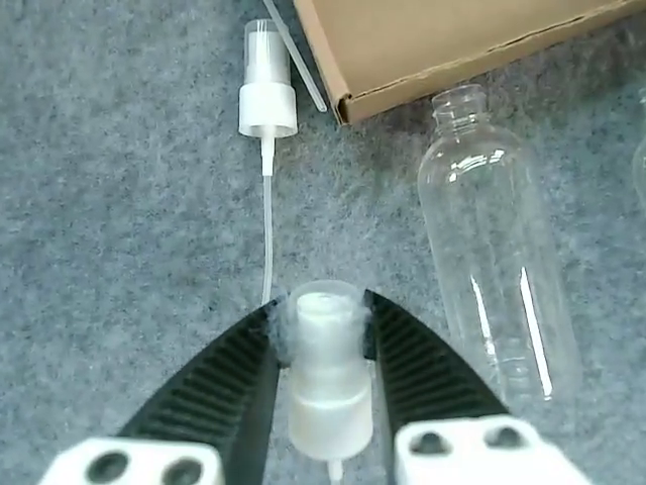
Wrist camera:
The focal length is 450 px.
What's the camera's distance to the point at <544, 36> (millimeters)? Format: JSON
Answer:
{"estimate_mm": 150}
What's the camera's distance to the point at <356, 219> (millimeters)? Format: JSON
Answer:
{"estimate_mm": 193}
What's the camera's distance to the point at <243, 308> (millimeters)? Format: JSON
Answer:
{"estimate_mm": 200}
